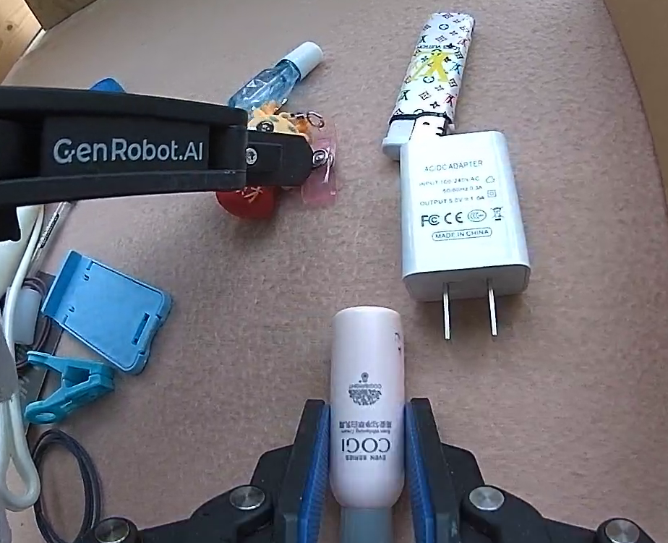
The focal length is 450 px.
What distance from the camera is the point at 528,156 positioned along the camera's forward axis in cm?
13.8

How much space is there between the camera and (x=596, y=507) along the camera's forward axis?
0.091 metres

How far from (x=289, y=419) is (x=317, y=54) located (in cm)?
15.4

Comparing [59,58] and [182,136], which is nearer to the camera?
[182,136]

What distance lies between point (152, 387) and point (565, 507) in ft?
0.474

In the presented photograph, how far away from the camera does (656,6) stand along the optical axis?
0.089 meters

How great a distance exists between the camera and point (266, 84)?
178mm

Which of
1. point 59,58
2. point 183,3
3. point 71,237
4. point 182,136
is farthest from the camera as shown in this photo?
point 59,58

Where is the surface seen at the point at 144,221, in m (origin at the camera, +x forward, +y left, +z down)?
(0.190, 0.087, -0.023)

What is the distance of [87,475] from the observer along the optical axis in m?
0.148

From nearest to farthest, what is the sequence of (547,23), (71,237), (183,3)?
(547,23) < (71,237) < (183,3)

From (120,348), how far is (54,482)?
77 millimetres

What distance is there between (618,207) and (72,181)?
0.147 metres

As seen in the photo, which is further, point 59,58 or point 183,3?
point 59,58

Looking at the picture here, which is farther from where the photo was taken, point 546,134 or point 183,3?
point 183,3

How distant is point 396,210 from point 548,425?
8.3 cm

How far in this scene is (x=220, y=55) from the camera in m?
0.224

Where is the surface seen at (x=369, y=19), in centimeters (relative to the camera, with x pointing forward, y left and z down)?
(19.4, -1.6, -12.5)

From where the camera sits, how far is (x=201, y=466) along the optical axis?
0.444 feet

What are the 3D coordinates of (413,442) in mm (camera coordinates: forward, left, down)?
(98, -18, 40)

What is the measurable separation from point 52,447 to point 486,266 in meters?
0.194

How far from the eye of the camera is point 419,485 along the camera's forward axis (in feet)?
0.271

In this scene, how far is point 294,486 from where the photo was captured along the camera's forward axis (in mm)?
82
